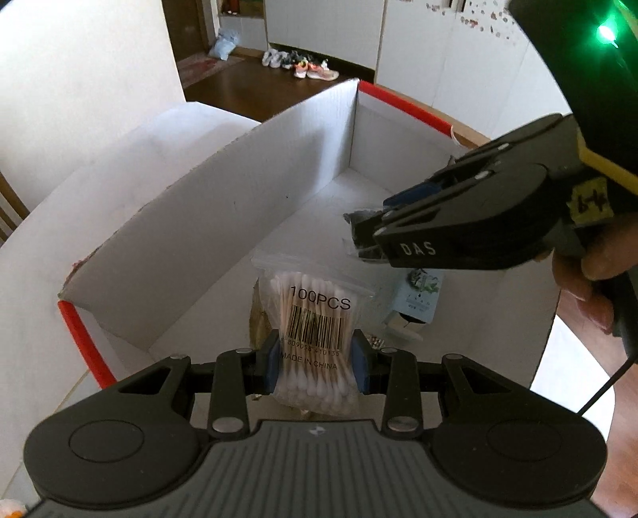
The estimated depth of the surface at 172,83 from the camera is 911 millimetres.
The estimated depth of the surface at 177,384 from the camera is 76 millimetres.
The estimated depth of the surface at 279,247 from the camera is 267 millimetres.
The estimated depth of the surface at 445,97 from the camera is 1447 millimetres.
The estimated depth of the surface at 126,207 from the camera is 302 millimetres.
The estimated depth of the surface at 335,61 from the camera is 1710 millimetres.
